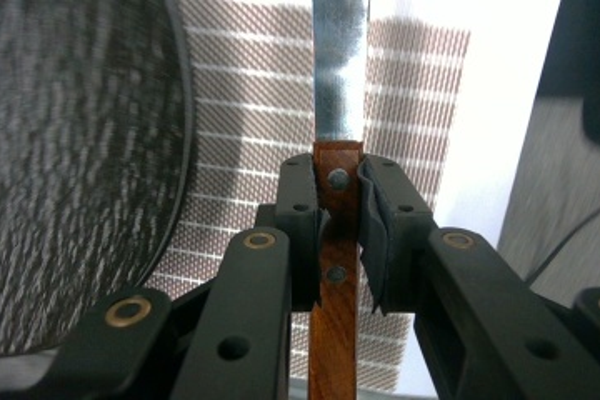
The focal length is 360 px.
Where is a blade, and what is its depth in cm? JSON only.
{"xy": [337, 105], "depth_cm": 10.1}
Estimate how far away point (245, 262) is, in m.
0.068
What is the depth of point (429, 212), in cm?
8.0
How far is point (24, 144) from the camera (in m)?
0.143
